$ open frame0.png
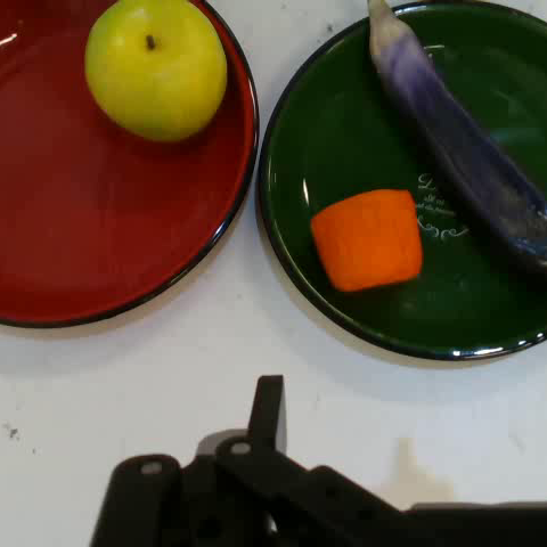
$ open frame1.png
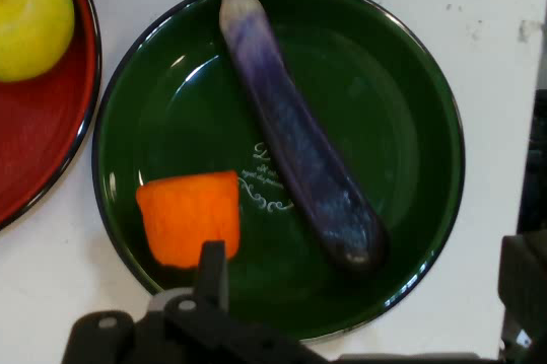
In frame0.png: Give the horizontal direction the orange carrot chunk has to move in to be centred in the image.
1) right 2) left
2) left
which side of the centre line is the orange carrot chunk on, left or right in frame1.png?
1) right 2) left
2) left
